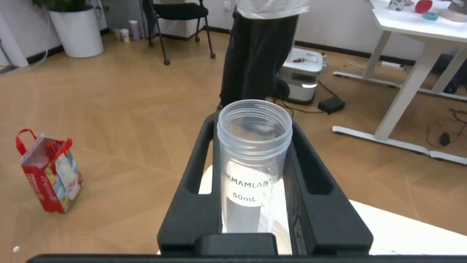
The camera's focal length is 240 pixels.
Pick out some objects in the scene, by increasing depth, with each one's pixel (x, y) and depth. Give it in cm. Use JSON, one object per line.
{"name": "white desk", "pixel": [392, 234], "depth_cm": 29.7}
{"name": "red gift bag", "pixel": [49, 166], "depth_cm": 87.0}
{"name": "white desk", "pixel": [438, 36], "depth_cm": 104.5}
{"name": "teal tape roll", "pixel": [432, 16], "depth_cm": 125.3}
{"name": "black power adapter", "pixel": [444, 139], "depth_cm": 158.2}
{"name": "black power adapter", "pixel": [333, 104], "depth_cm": 177.8}
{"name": "white plant pot", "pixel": [78, 32], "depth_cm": 213.9}
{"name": "black chair", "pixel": [187, 11], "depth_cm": 220.2}
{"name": "white paper cup", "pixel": [125, 32], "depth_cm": 260.5}

